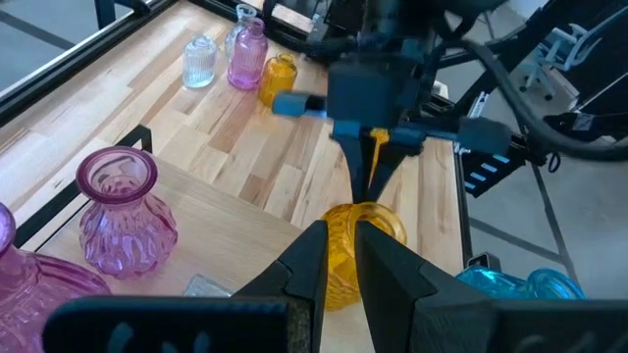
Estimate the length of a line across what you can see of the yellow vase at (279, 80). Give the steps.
Physical size ≈ 6.0 cm
Endpoints: (262, 76), (293, 84)
Apparent size = √((293 − 262)² + (84 − 76)²) = 32 px
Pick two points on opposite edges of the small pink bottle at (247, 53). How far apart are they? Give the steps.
Physical size ≈ 5.8 cm
Endpoints: (233, 50), (265, 57)
Apparent size = √((265 − 233)² + (57 − 50)²) = 33 px
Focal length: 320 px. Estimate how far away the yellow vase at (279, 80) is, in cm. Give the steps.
Depth = focal length × physical size / apparent size = 320 × 6.0 / 32 = 60.0 cm
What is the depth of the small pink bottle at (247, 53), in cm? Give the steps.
Depth = focal length × physical size / apparent size = 320 × 5.8 / 33 = 56.2 cm
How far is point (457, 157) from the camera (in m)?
0.747
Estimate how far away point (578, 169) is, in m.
2.868
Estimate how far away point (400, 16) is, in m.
0.220
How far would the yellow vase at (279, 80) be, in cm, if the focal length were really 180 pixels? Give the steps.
Depth = focal length × physical size / apparent size = 180 × 6.0 / 32 = 33.8 cm
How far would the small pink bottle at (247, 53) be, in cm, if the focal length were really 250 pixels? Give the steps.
Depth = focal length × physical size / apparent size = 250 × 5.8 / 33 = 43.9 cm
